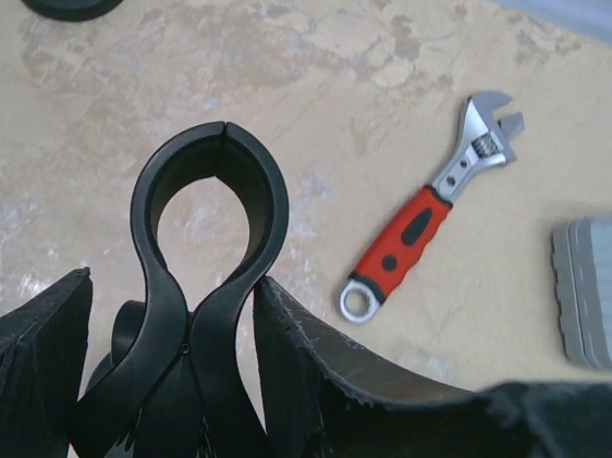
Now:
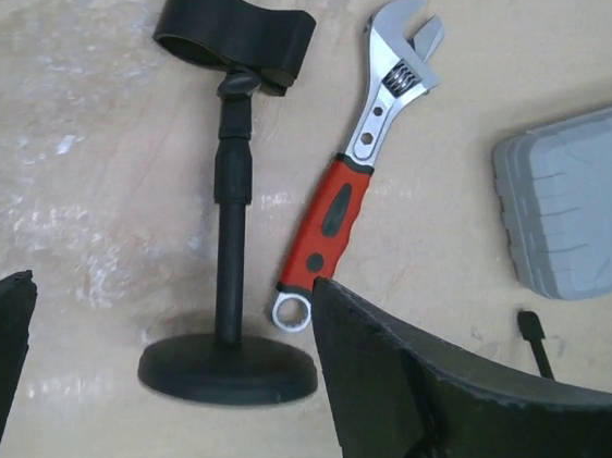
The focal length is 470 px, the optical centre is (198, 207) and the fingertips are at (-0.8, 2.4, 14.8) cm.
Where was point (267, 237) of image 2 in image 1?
[351, 231]
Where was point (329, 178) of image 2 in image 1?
[415, 199]
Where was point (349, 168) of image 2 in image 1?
[433, 196]
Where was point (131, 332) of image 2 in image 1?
[207, 272]
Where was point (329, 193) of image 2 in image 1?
[413, 209]
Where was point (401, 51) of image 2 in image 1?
[490, 126]
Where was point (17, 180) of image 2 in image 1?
[163, 115]
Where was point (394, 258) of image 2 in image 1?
[454, 293]
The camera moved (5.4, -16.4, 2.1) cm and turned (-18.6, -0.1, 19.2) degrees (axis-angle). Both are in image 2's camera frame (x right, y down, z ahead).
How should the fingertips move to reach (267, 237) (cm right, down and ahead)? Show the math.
Same point in image 1: (351, 231)
Lens distortion: small
Corrected for the turn = (351, 231) rotated by (18.6, 0.1, -19.2) degrees = (333, 22)
Shift in y = 22 - 237 = -215 px
Pixels from centre = 22 - 207 = -185 px
Depth = (focal length * move down - pixels from centre * move ahead) / shift = (470 * (-16.4) - (-185) * 2.1) / (-215) = (-7708 - (-388.5)) / (-215) = -7319.5 / (-215) = 34.0 cm
Right of the camera = (x - centre x) * depth / focal length = (267 - 198) * 34.0 / 470 = 5.0 cm
Down from the camera = (y - centre y) * depth / focal length = (237 - 207) * 34.0 / 470 = 2.2 cm
Offset = (right, down, depth) - fingertips = (5.0, 2.2, 34.0) - (-0.8, 2.4, 14.8) = (5.8, -0.2, 19.2) cm
Between the fingers? no
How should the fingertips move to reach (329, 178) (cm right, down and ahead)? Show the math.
Same point in image 1: (415, 199)
Lens distortion: small
Corrected for the turn = (415, 199) rotated by (18.6, 0.1, -19.2) degrees = (392, -38)
Shift in y = -38 - 178 = -216 px
Pixels from centre = -38 - 207 = -245 px
Depth = (focal length * move down - pixels from centre * move ahead) / shift = (470 * (-16.4) - (-245) * 2.1) / (-216) = (-7708 - (-514.5)) / (-216) = -7193.5 / (-216) = 33.3 cm
Right of the camera = (x - centre x) * depth / focal length = (329 - 198) * 33.3 / 470 = 9.3 cm
Down from the camera = (y - centre y) * depth / focal length = (178 - 207) * 33.3 / 470 = -2.1 cm
Offset = (right, down, depth) - fingertips = (9.3, -2.1, 33.3) - (-0.8, 2.4, 14.8) = (10.1, -4.5, 18.5) cm
Between the fingers? no
